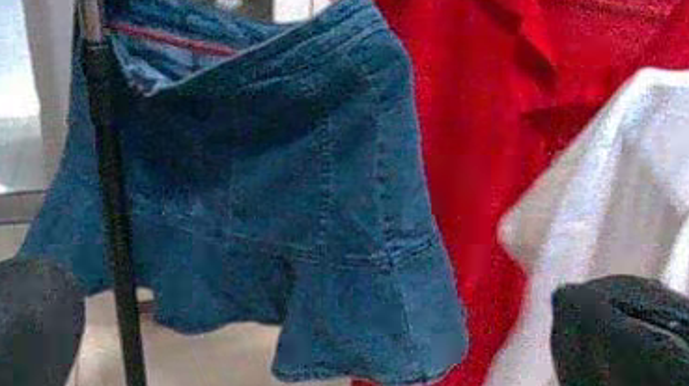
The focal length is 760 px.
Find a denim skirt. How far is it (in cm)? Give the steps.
Position in the image: (279, 196)
Endpoints: (268, 24), (309, 378)
Size in the image = sqrt((309 - 268)^2 + (378 - 24)^2) = 356 px
Physical size ≈ 30.5 cm
Distance from the camera = focal length * physical size / size in the image = 760 * 30.5 / 356 = 65.1 cm
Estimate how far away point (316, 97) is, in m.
0.566
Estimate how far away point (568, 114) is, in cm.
67.7
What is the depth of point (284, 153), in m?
0.617
